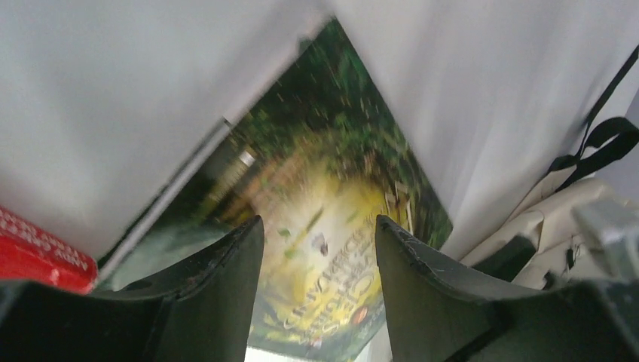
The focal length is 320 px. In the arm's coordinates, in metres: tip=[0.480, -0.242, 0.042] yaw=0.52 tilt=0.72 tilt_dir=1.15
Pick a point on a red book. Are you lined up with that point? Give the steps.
Red book: pixel (38, 258)
Where the gripper would land if lowered straight down: (297, 204)
Error right in the picture: about -0.098 m
Error up in the picture: about 0.016 m (measured parallel to the ground, though from here the point appears below the landing spot)
Picture right, in the arm's axes = (cos(yaw), sin(yaw)) = (cos(0.52), sin(0.52)) = (0.868, 0.497)
Picture up, in the arm's axes = (-sin(yaw), cos(yaw)) = (-0.497, 0.868)
Move = error right * picture right + error up * picture up = -0.098 * (0.868, 0.497) + 0.016 * (-0.497, 0.868) = (-0.093, -0.035) m
Goal = tip + move = (0.480, -0.242) + (-0.093, -0.035) = (0.387, -0.277) m
Distance to move = sqrt((-0.093)^2 + (-0.035)^2) = 0.099 m
Lined up (within 0.02 m)? 0.099 >= 0.02, so no
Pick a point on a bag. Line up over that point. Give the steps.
Bag: pixel (539, 220)
Where the gripper would land if lowered straight down: (297, 204)
Error right in the picture: about 0.297 m
Error up in the picture: about -0.118 m
Picture right, in the arm's axes = (cos(yaw), sin(yaw)) = (cos(0.52), sin(0.52)) = (0.868, 0.497)
Picture up, in the arm's axes = (-sin(yaw), cos(yaw)) = (-0.497, 0.868)
Move = error right * picture right + error up * picture up = 0.297 * (0.868, 0.497) + (-0.118) * (-0.497, 0.868) = (0.316, 0.045) m
Goal = tip + move = (0.480, -0.242) + (0.316, 0.045) = (0.796, -0.197) m
Distance to move = sqrt(0.316^2 + 0.045^2) = 0.319 m
Lined up before the move (within 0.02 m)? 0.319 >= 0.02, so no
